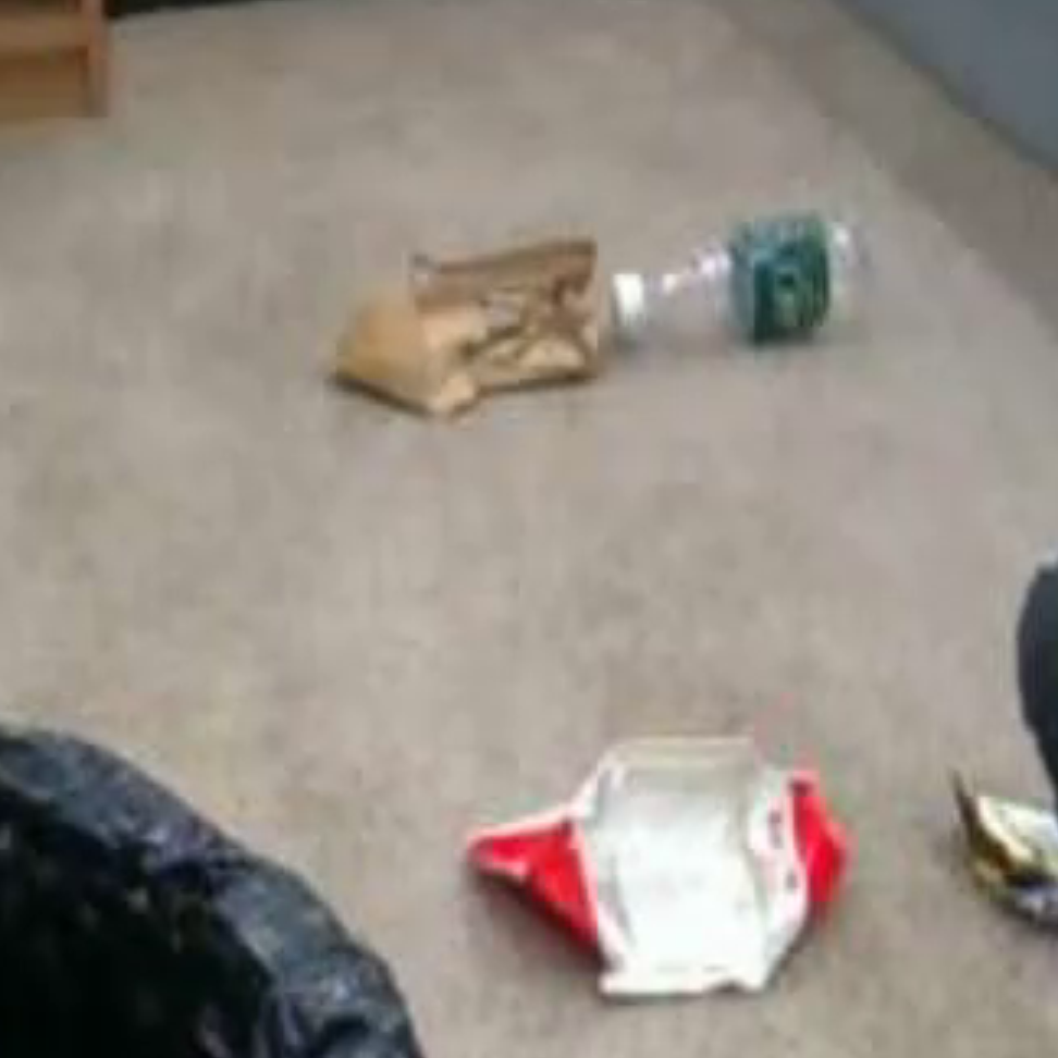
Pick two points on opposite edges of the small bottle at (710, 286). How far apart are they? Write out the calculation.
Real span ≈ 16.8 cm
Edge pixels: (613, 295), (857, 273)
Span in the image = √((857 - 613)² + (295 - 273)²) = 245 px
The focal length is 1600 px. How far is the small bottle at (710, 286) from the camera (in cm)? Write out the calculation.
Depth = focal length × real span / span in the image = 1600 × 16.8 / 245 = 109.7 cm
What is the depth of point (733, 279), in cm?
111.0
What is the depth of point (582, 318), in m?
1.091
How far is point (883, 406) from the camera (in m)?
1.045
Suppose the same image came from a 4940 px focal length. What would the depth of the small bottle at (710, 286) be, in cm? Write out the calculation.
Depth = focal length × real span / span in the image = 4940 × 16.8 / 245 = 338.7 cm
